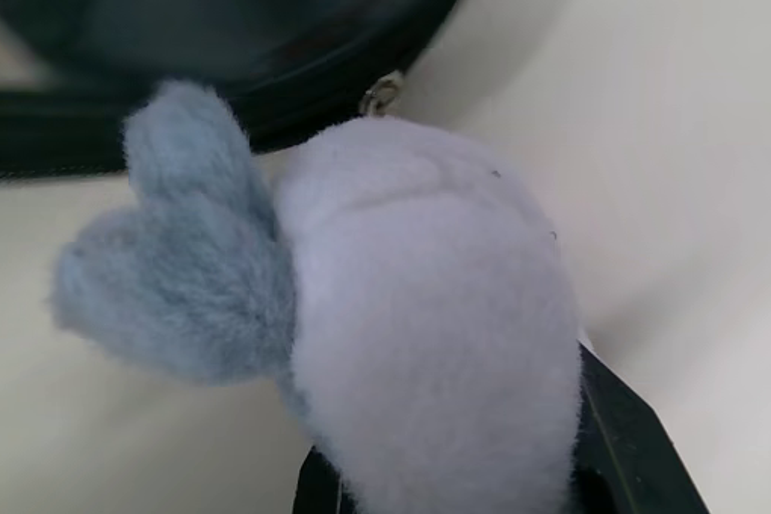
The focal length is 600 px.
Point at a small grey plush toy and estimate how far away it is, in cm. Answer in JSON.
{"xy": [396, 284], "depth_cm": 6.0}
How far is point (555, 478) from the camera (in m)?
0.063
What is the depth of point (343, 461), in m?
0.061
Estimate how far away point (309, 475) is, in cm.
7.3
